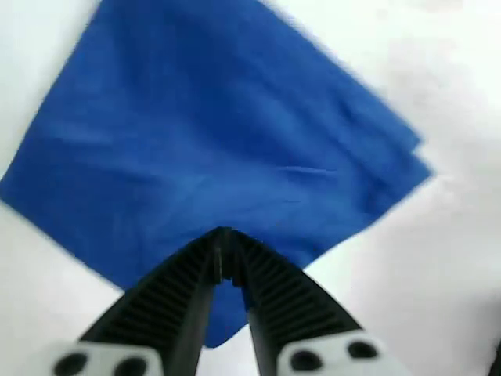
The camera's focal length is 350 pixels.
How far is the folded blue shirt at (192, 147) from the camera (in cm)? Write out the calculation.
Physical size: about 17.0 cm
Edge pixels: (71, 55), (326, 250)
Size in pixels = sqrt((326 - 71)^2 + (250 - 55)^2) = 321 px
Depth = focal length * physical size / size in pixels = 350 * 17.0 / 321 = 18.5 cm
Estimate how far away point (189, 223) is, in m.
0.203
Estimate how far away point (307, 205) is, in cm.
20.0
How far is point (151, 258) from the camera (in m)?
0.212
